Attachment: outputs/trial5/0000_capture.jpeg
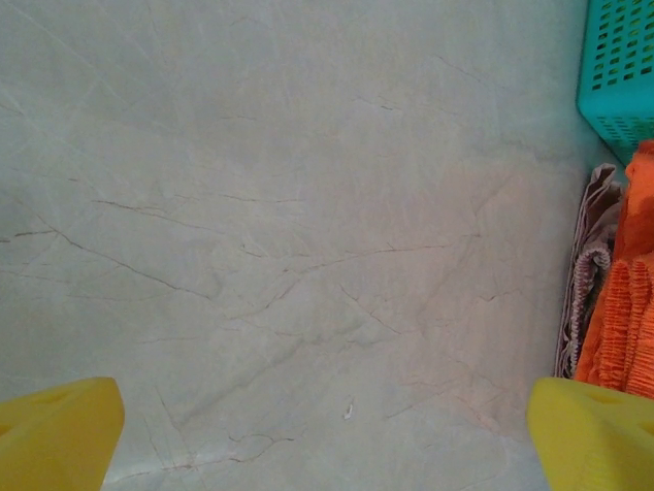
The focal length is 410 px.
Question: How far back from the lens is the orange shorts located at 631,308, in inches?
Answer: 14.3 in

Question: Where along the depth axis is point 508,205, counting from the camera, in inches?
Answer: 12.8 in

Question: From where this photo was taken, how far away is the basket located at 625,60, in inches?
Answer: 14.6 in

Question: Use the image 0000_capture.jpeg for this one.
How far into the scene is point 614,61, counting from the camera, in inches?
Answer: 15.2 in

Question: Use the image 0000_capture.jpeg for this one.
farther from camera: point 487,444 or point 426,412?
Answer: Point 487,444

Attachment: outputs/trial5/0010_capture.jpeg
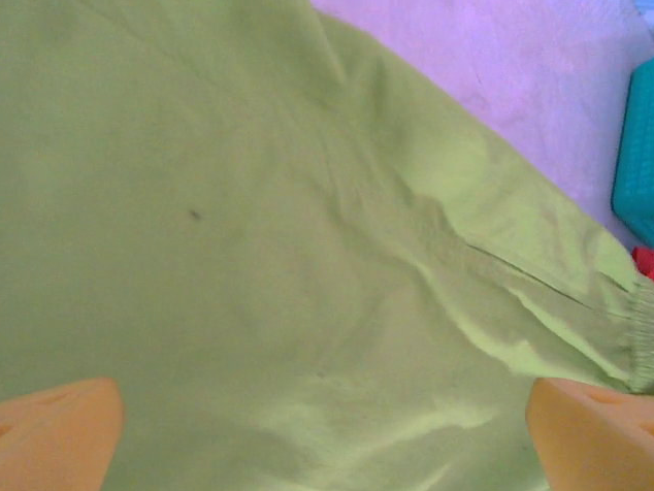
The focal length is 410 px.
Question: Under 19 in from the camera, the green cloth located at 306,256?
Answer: Yes

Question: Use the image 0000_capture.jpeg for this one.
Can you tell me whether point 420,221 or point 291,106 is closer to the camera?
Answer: Point 291,106

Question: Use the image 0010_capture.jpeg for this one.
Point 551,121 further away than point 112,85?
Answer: Yes

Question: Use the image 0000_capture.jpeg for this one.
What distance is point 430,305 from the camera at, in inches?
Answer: 10.3 in

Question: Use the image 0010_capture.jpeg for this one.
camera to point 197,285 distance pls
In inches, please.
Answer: 7.5 in

